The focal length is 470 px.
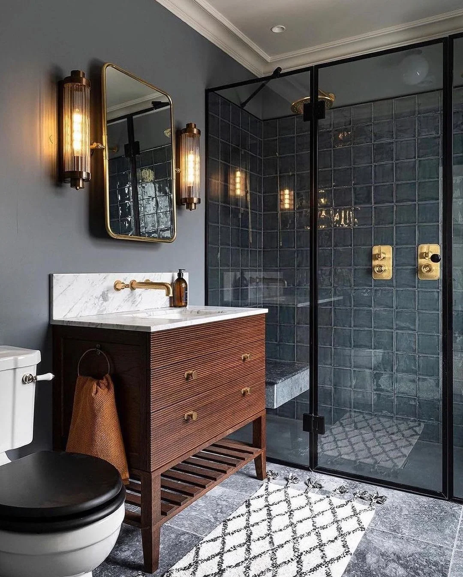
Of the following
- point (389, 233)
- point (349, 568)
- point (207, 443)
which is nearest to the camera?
point (349, 568)

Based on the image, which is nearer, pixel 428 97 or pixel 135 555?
pixel 135 555

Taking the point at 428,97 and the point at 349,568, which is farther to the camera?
the point at 428,97

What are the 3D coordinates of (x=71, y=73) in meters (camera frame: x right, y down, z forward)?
(-0.66, -0.89, 1.95)

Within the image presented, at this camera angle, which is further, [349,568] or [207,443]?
[207,443]

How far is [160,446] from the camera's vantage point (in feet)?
5.81

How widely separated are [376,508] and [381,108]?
1932 millimetres

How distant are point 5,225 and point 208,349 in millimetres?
937

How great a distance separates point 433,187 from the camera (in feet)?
7.59

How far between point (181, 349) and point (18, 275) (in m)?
0.69

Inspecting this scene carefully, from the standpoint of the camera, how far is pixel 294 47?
3.15m

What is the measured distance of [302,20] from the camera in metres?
2.84

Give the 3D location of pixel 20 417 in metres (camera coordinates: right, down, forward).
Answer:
(-0.73, 0.45, 1.63)

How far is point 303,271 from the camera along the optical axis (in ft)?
8.63

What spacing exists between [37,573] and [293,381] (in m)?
1.66

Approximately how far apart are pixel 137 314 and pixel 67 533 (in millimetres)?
1202

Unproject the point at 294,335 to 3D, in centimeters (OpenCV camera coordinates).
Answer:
(35, 26, 266)

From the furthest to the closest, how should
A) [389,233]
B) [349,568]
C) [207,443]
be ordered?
1. [389,233]
2. [207,443]
3. [349,568]

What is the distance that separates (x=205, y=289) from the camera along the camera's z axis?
114 inches

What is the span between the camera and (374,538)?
189 centimetres

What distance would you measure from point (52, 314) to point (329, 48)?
97.2 inches

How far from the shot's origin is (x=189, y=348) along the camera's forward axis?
6.29ft

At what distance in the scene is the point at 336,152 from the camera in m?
2.52
